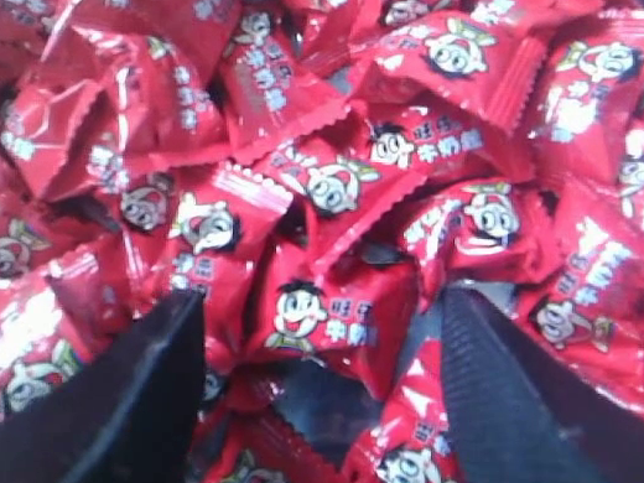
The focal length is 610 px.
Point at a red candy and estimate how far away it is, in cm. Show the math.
Pixel: (604, 61)
Endpoints: (552, 187), (626, 11)
Apparent span = √((626 − 552)² + (187 − 11)²) = 191 px
True span ≈ 4.3 cm
Distance from the camera = focal length × true span ÷ apparent span = 610 × 4.3 ÷ 191 = 13.7 cm
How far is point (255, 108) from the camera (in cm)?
13.6
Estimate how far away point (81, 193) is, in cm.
13.8
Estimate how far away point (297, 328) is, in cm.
12.5
